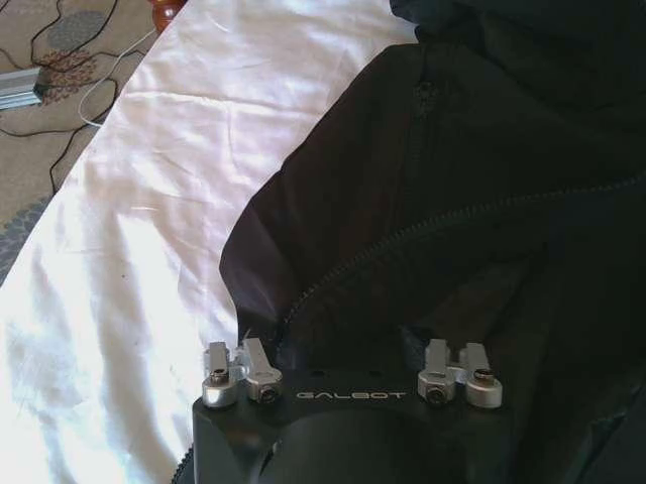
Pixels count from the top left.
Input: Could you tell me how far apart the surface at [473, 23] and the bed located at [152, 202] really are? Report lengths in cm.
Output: 31.0 centimetres.
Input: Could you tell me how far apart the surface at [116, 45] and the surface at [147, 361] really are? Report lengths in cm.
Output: 162.2 centimetres.
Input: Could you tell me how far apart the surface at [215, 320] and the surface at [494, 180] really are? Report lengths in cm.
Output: 21.8 centimetres.
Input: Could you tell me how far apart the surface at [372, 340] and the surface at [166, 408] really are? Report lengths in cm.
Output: 14.2 centimetres.
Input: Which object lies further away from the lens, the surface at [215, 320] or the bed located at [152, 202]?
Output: The bed located at [152, 202].
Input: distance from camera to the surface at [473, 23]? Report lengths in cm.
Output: 33.5 centimetres.
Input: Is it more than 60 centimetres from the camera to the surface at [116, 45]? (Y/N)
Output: Y.
